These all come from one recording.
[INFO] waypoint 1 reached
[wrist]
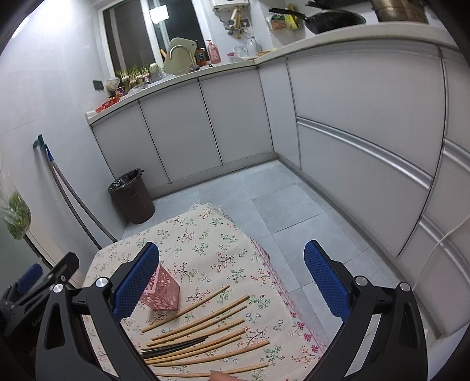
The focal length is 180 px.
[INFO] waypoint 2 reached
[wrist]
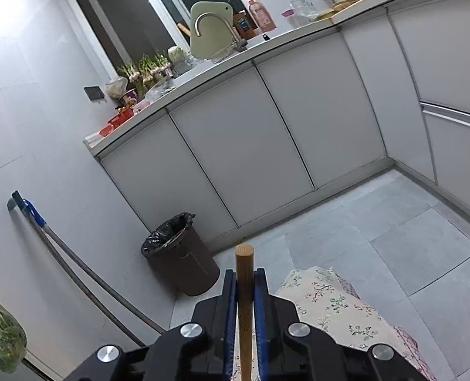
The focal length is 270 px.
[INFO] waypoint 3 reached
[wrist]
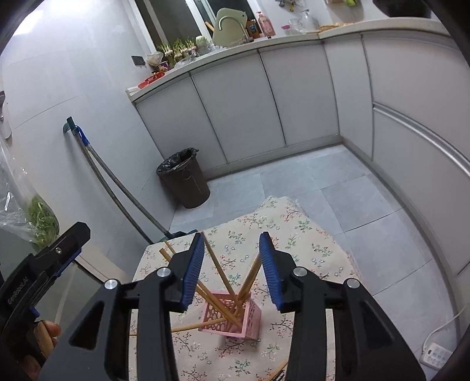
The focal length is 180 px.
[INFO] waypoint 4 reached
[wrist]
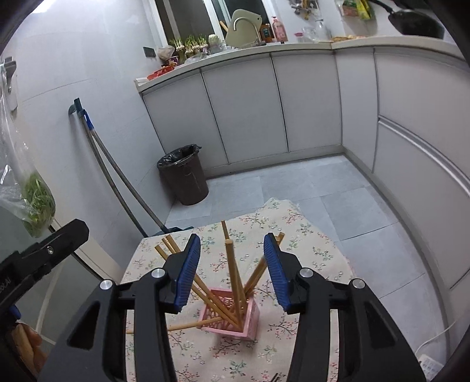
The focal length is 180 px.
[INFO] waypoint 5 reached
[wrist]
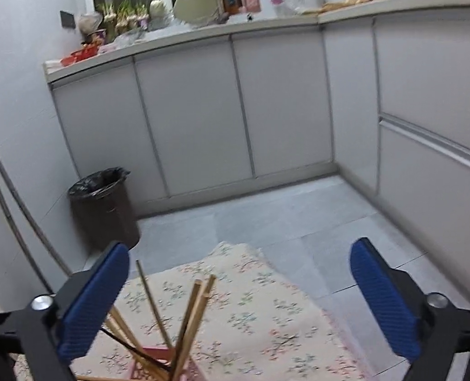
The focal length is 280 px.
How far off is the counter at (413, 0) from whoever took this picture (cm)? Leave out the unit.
46

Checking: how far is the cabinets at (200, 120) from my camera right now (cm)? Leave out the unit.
115

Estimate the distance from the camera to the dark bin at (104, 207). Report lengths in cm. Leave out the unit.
99

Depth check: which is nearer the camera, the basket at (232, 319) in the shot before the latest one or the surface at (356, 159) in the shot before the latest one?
basket at (232, 319) in the shot before the latest one

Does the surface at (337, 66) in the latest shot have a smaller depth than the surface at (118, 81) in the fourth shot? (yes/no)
no

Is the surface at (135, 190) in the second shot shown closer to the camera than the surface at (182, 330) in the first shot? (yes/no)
no

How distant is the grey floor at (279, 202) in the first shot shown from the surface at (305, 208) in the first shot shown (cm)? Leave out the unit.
15

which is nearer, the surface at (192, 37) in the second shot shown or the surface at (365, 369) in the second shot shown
surface at (365, 369) in the second shot shown

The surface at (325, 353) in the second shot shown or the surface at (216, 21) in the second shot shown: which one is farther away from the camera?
surface at (216, 21) in the second shot shown

